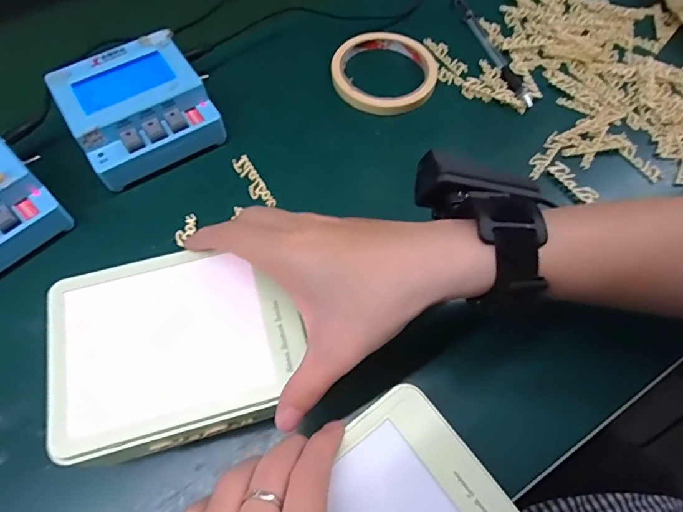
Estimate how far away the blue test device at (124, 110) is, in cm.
36.8
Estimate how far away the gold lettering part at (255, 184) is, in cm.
36.0
